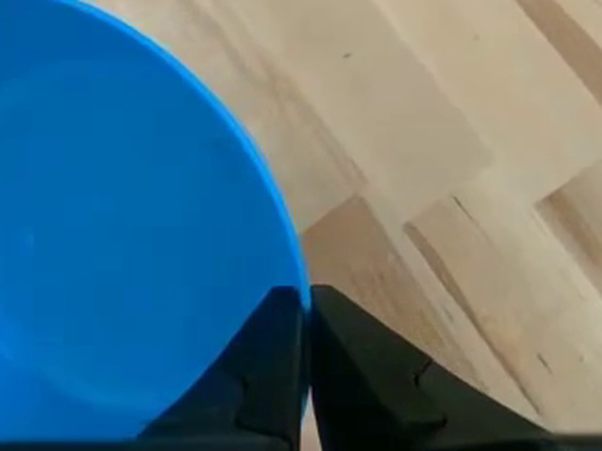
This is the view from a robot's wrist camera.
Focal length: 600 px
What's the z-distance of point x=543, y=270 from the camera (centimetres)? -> about 24.6 cm
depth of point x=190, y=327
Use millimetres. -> about 142 mm
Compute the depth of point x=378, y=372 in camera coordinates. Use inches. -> about 2.8 in
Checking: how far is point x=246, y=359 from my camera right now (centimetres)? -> about 7.5 cm
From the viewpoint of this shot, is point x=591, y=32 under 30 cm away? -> yes
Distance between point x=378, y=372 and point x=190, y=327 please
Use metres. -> about 0.078 m
